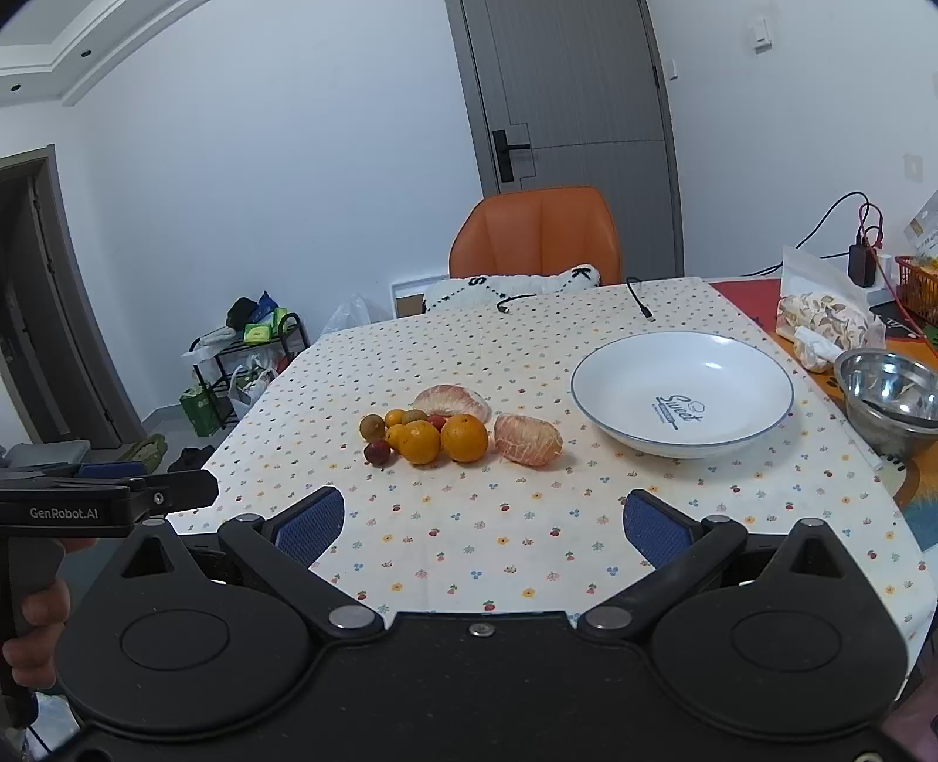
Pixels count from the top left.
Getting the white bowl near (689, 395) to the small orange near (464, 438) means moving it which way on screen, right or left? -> left
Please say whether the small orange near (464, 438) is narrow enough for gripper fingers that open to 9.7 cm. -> yes
